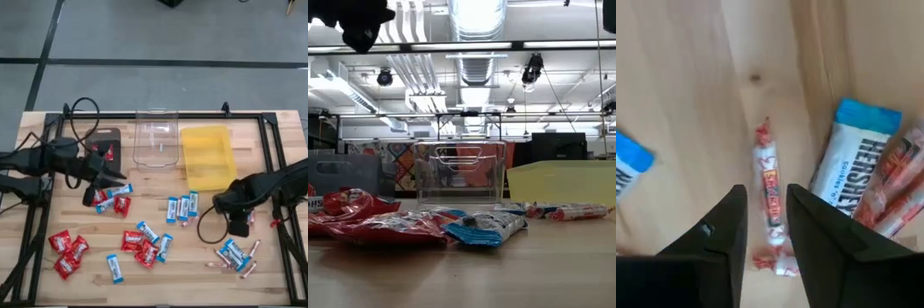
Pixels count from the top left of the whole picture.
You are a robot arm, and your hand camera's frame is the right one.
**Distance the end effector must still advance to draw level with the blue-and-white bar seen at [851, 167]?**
The blue-and-white bar seen at [851, 167] lies ahead of the gripper tips, along the gripper axis, by 3.7 cm.

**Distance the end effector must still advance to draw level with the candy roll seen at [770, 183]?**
The candy roll seen at [770, 183] lies ahead of the gripper tips, along the gripper axis, by 4.6 cm.

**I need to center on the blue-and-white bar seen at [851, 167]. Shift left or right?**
With respect to the fingers, the blue-and-white bar seen at [851, 167] is located on the right.

